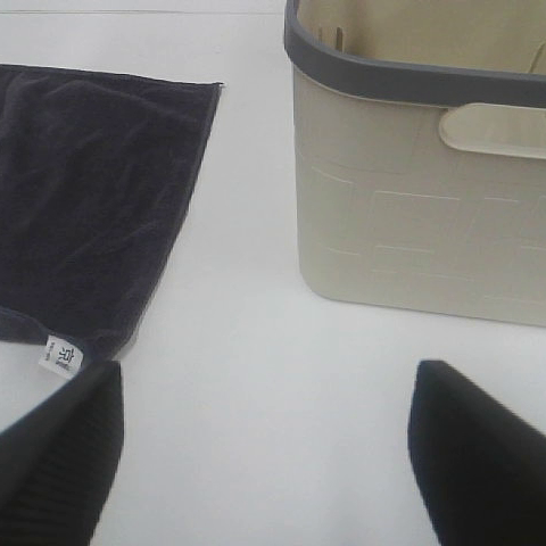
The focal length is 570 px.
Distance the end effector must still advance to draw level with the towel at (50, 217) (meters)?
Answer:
0.339 meters
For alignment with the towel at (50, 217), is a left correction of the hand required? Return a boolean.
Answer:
True
